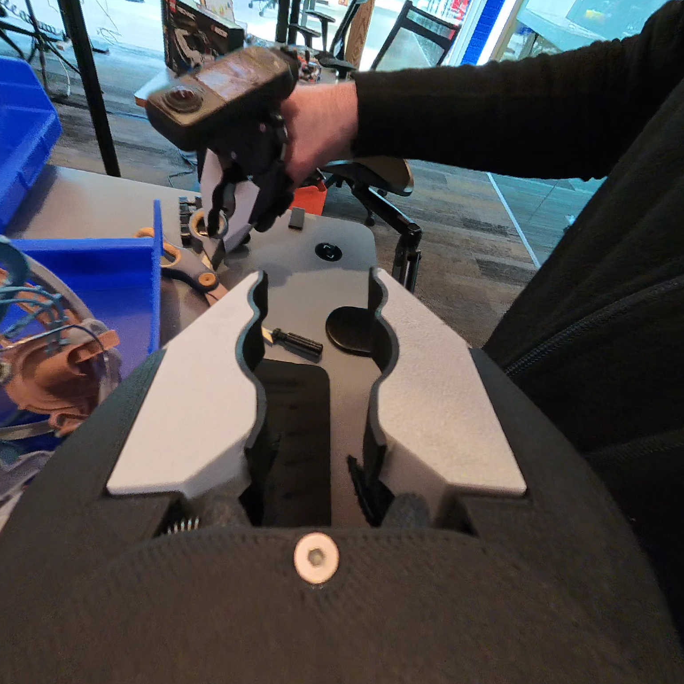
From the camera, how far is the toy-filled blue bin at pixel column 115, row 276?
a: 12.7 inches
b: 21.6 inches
a: 12.7 inches
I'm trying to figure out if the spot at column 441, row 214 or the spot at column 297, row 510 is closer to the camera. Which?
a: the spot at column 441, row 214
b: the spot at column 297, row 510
b: the spot at column 297, row 510
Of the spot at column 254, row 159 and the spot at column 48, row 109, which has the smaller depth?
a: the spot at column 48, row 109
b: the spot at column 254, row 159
b: the spot at column 254, row 159
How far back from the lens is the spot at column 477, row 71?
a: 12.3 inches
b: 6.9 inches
a: 12.3 inches
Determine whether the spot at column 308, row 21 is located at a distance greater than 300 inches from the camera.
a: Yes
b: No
b: No
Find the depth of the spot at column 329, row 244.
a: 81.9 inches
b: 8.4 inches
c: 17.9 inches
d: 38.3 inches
c: 17.9 inches
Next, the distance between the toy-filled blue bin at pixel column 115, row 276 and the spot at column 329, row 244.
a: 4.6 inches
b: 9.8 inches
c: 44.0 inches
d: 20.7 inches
b: 9.8 inches
